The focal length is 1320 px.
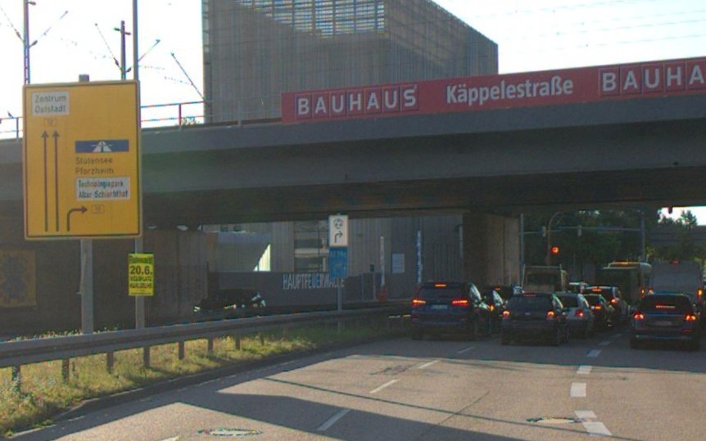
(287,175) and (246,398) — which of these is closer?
(246,398)

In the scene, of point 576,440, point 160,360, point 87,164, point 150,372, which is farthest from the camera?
point 87,164

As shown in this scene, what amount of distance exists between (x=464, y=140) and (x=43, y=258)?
86.5 ft

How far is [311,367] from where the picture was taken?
26409 mm

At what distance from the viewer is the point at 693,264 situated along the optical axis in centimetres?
5049

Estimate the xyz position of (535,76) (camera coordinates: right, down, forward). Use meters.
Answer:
(5.60, -4.20, 40.93)

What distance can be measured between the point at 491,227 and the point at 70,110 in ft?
131

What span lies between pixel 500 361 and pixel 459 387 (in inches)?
262

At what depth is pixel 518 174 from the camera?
44.2m

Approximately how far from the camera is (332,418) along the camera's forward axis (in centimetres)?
1654

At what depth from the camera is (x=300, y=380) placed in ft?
76.0

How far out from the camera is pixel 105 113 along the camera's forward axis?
87.4 feet

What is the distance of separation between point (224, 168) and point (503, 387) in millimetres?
27262

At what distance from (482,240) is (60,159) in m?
38.7

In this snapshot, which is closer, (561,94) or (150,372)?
(150,372)

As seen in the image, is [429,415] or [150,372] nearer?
[429,415]

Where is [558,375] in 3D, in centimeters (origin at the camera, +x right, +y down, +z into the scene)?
(397, 283, 2530)

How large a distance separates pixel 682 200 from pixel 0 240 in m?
31.6

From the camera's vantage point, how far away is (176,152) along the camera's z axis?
162 ft

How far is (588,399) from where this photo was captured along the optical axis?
19711 millimetres

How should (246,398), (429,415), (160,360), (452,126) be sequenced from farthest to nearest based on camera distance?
1. (452,126)
2. (160,360)
3. (246,398)
4. (429,415)

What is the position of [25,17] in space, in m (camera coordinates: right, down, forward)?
(-15.48, -9.16, 63.29)

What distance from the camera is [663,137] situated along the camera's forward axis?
135 ft
